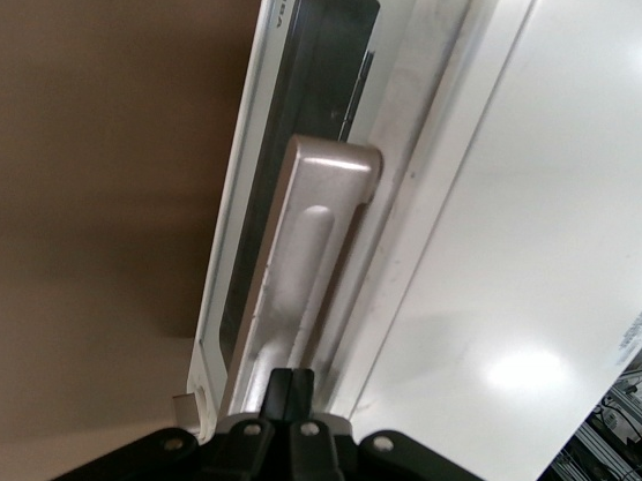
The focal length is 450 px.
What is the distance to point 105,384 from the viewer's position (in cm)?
38.0

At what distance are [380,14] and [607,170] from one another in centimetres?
9.4

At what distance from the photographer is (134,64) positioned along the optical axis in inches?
10.23

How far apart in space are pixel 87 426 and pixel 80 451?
0.033 m

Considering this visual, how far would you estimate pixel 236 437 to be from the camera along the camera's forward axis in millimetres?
104

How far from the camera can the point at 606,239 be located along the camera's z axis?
17.5cm

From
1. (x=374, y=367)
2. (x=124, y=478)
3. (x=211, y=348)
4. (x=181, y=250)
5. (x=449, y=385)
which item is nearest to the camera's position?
(x=124, y=478)

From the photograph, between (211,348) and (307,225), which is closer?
(307,225)

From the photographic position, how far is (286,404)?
123 mm

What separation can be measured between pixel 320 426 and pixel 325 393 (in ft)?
0.179

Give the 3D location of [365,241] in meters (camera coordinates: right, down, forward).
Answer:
(0.014, 0.000, 0.139)

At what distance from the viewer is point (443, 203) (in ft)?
0.425

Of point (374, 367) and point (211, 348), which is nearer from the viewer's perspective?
point (374, 367)

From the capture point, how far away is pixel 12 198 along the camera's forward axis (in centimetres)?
27.2

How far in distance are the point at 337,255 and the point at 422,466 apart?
0.069 m

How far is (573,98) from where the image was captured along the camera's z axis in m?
0.127

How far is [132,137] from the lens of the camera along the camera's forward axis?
281 millimetres

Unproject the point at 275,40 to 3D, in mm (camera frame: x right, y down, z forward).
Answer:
(-23, -103, 228)

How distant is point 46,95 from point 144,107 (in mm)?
52

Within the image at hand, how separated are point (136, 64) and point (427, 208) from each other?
8.43 inches

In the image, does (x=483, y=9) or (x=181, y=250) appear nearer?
(x=483, y=9)

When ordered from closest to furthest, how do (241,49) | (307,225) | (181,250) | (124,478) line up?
1. (124,478)
2. (307,225)
3. (241,49)
4. (181,250)

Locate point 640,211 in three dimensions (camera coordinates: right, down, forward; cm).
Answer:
(12.7, -1.1, 17.4)
